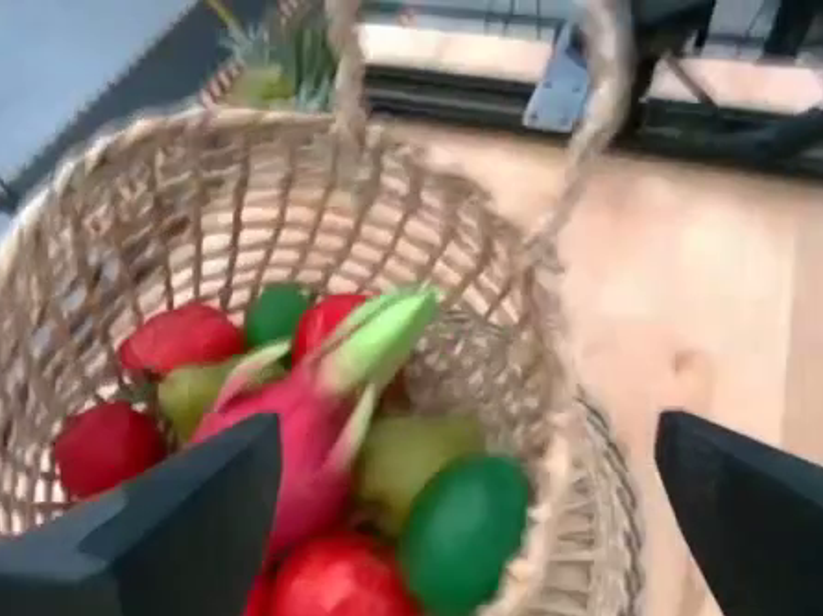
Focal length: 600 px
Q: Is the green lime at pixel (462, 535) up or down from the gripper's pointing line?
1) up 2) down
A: 2
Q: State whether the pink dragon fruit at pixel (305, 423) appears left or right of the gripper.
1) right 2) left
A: 2
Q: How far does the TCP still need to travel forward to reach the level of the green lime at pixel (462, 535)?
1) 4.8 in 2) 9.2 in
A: 1
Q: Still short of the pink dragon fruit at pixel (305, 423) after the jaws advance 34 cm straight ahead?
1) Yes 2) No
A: 2
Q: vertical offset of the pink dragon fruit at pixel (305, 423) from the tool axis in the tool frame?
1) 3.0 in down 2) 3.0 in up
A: 1
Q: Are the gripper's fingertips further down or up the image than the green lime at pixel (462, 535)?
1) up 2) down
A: 1
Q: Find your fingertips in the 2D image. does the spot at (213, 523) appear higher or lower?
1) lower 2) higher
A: 1
